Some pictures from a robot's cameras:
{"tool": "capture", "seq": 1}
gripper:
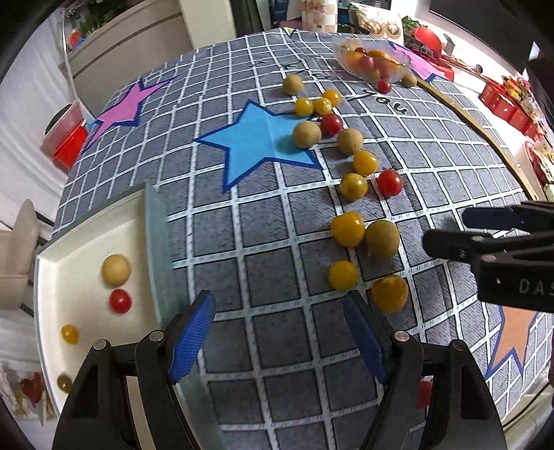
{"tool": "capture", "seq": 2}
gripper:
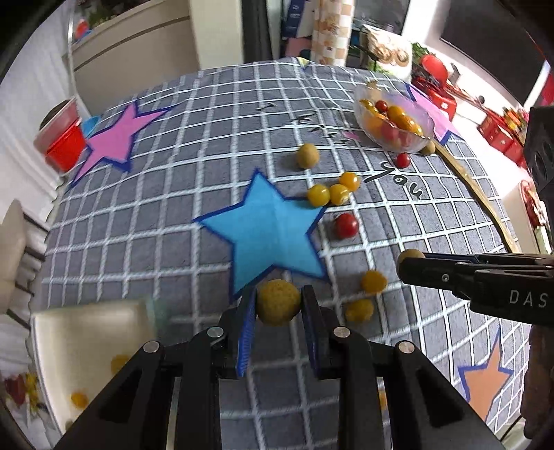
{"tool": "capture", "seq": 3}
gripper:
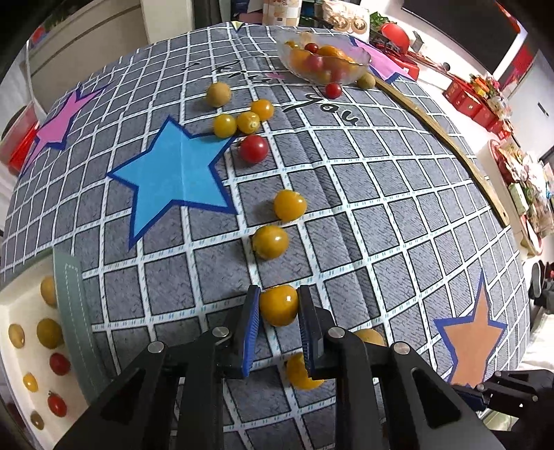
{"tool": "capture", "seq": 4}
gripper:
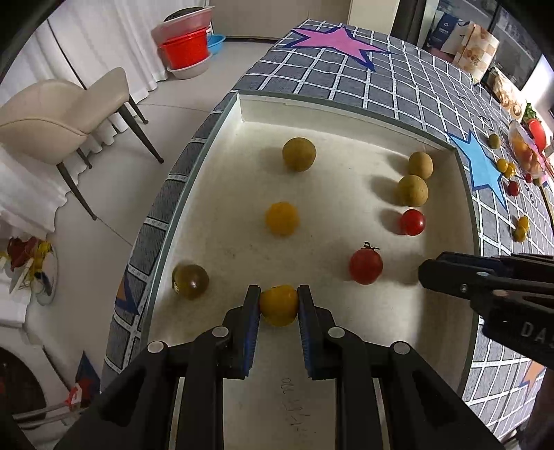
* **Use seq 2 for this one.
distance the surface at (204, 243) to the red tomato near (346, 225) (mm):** 127
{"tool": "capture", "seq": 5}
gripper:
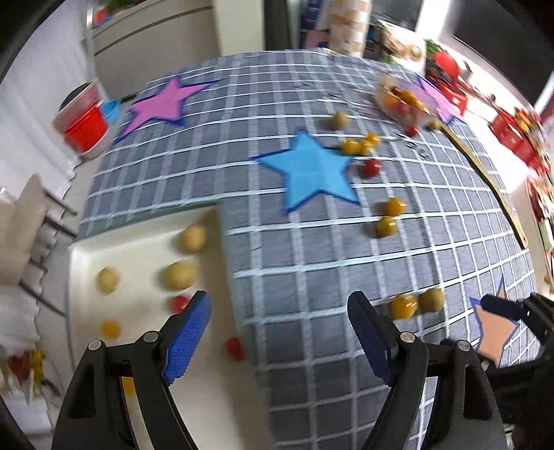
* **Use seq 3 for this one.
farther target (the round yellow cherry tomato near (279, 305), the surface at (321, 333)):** round yellow cherry tomato near (279, 305)
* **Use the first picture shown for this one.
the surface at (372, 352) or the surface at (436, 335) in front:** surface at (372, 352)
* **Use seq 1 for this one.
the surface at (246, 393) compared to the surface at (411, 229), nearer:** surface at (246, 393)
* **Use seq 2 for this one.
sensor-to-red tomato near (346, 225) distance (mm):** 179
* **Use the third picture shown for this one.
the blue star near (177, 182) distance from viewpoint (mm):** 151
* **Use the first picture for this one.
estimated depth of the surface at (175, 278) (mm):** 147
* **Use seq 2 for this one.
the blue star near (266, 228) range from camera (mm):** 194
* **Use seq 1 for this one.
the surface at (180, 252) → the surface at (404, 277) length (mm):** 171
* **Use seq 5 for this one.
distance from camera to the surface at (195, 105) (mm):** 297
